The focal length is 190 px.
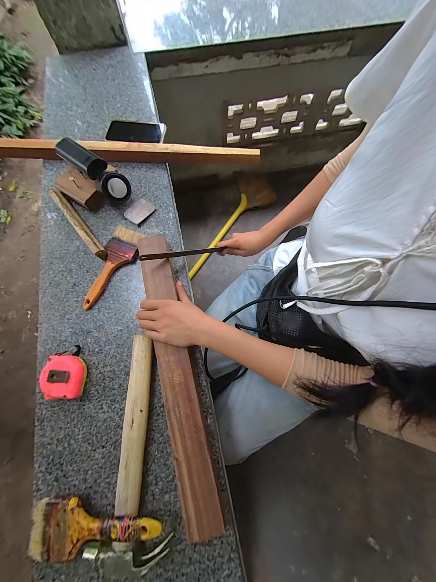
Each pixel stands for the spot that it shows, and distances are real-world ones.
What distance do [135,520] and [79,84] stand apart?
1002mm

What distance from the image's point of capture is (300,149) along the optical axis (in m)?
1.190

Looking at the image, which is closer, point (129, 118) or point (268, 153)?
point (129, 118)

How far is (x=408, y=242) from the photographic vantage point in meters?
0.151

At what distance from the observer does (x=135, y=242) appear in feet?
1.355

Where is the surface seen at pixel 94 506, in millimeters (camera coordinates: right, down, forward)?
(-193, 336, 303)

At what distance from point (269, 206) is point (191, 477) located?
122.6cm

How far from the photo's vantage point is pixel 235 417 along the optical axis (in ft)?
1.409

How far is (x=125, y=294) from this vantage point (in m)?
0.398

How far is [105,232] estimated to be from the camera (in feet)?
1.431

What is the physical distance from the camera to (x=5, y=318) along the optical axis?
1.404 m

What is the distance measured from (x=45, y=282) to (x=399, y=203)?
565 mm

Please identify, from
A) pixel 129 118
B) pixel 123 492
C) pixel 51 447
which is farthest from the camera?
pixel 129 118

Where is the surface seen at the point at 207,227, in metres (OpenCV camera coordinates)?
(-0.061, -0.375, 1.155)

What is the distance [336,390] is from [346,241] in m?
0.181

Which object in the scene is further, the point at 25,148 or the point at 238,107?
the point at 238,107

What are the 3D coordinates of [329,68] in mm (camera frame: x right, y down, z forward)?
(497, -995, 871)

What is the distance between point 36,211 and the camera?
1630mm

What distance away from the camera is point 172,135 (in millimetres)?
964

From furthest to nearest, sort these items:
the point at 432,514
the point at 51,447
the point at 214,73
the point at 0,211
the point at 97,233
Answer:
1. the point at 0,211
2. the point at 432,514
3. the point at 214,73
4. the point at 97,233
5. the point at 51,447

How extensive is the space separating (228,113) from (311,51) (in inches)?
15.01

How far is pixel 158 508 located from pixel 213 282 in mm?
842

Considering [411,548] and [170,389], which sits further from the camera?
[411,548]
